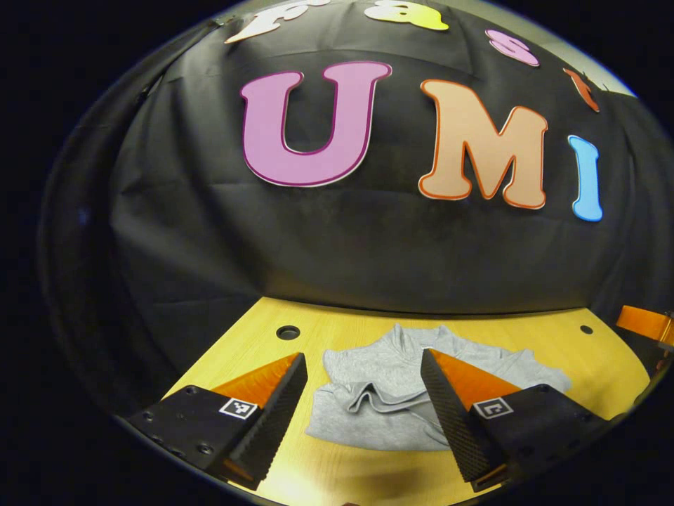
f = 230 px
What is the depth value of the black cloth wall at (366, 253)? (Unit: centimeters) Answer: 46.3
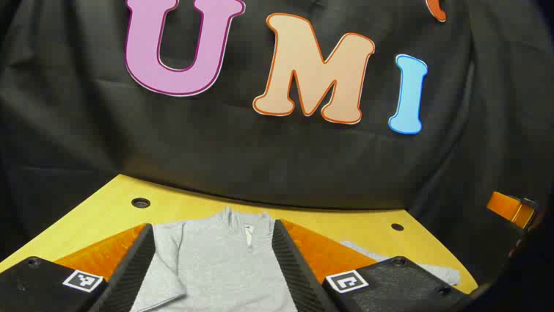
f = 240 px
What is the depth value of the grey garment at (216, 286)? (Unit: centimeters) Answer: 37.4
